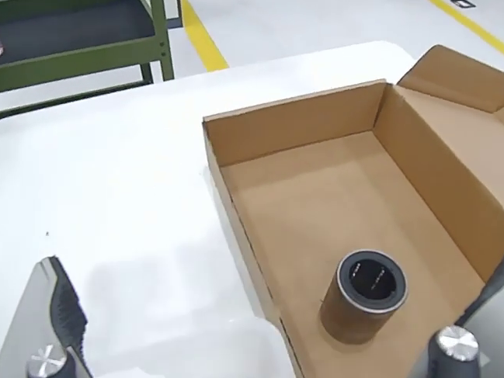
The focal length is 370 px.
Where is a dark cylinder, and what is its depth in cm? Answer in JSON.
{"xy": [376, 289], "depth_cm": 27.6}
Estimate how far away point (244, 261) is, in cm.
34.4
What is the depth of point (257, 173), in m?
0.407
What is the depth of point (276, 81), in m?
0.505
